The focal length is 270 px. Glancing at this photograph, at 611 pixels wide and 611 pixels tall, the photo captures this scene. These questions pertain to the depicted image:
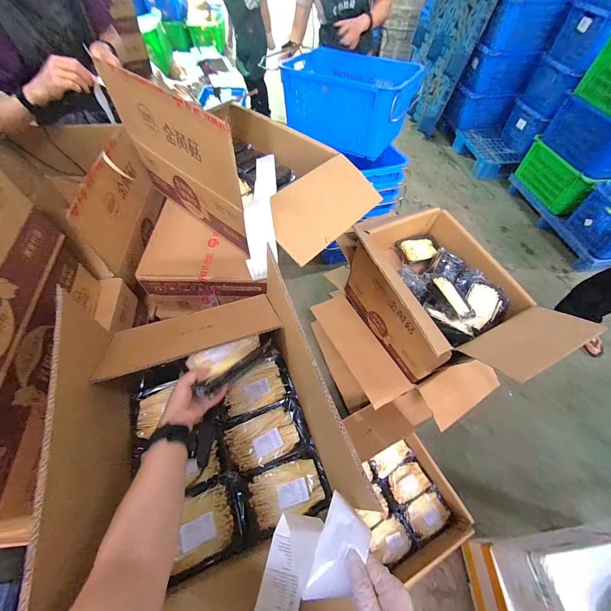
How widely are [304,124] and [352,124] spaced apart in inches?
10.87

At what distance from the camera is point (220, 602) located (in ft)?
1.311

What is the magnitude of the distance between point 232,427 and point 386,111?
4.909ft

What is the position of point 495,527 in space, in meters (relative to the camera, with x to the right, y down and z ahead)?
(0.744, 0.869, 1.062)

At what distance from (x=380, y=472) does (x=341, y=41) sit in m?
2.134

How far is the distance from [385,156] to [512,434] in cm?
160.3

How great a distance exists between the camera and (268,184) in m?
0.866

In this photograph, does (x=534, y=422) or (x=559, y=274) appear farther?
(x=559, y=274)

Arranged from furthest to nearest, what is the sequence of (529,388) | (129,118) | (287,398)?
(529,388) > (129,118) > (287,398)

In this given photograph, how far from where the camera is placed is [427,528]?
1.095 m

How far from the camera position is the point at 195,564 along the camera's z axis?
0.490 m

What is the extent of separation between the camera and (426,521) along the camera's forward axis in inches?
43.52

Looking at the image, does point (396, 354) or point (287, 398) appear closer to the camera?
point (287, 398)

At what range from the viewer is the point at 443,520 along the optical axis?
108.9cm

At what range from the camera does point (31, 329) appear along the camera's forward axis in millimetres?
477

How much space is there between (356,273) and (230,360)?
729mm

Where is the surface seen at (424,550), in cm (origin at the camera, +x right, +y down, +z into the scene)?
(46.7, 96.3, 106.8)

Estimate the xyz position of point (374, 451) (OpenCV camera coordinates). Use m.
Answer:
(0.276, 0.584, 1.089)

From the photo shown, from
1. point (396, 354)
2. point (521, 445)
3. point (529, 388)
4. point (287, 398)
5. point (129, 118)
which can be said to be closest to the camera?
point (287, 398)

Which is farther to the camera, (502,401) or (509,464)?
(502,401)

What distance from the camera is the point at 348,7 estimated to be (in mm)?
1494

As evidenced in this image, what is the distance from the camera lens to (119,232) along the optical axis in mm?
805

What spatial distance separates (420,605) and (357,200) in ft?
4.813
